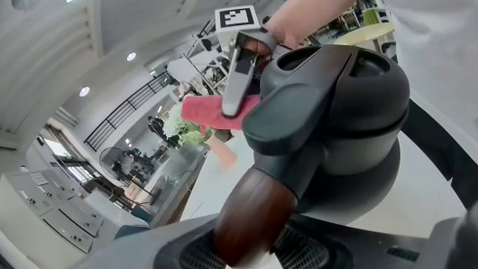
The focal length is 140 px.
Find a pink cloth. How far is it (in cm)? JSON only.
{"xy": [203, 111], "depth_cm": 18.8}
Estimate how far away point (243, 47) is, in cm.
17.6
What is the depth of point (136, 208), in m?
2.045
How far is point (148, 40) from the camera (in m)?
1.943
